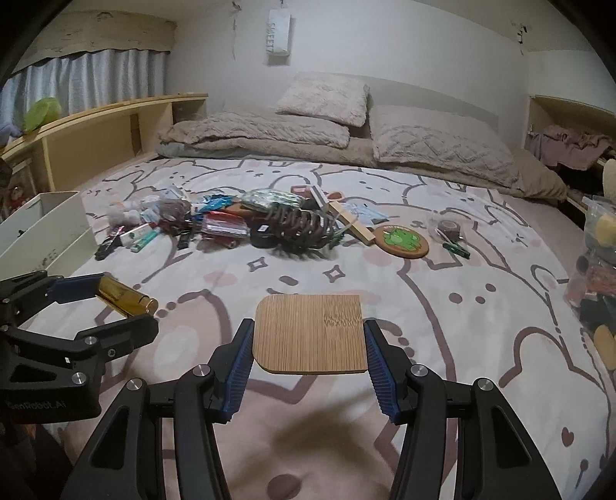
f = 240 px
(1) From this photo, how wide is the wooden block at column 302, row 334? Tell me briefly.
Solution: Best guess: 5.3 centimetres.
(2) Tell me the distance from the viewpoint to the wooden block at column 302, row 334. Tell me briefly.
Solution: About 11.0 centimetres from the camera.
